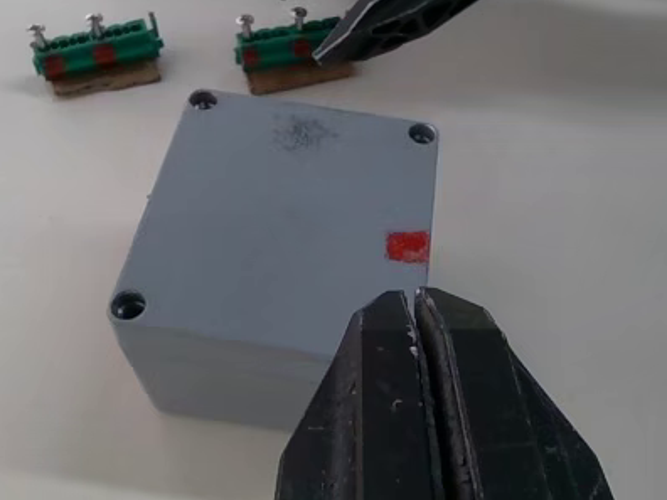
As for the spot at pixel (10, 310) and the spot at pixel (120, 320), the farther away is the spot at pixel (10, 310).
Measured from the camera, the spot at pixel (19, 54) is 27.3 centimetres away.
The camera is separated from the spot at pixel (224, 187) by 16.9 centimetres.
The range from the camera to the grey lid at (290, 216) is 16.5 centimetres.
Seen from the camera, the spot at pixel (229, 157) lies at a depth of 17.5 centimetres.
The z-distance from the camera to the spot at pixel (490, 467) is 6.0 centimetres.
